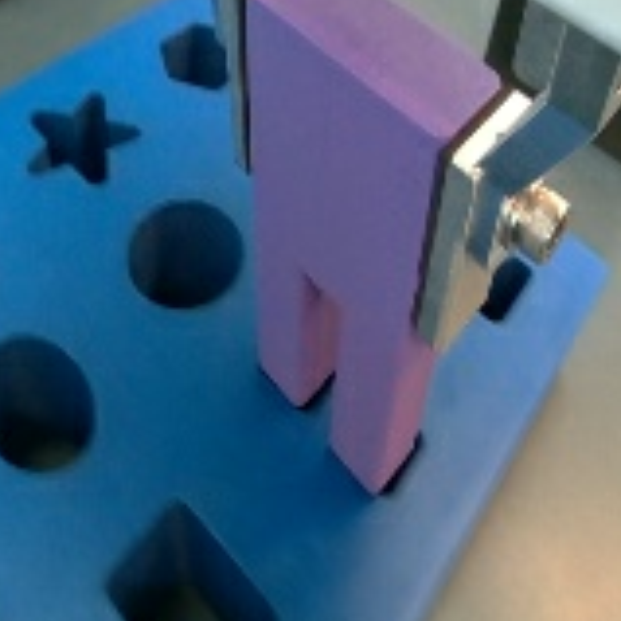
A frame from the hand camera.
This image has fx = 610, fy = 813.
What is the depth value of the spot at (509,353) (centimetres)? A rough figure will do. 22 centimetres.
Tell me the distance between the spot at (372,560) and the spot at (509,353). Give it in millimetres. 81 millimetres.
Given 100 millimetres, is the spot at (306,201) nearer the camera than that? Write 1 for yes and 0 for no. 0
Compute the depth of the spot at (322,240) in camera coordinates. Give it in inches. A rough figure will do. 6 inches.
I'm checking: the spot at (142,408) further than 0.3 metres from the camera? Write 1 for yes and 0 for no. 0
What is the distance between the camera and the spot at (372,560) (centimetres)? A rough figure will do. 17 centimetres.
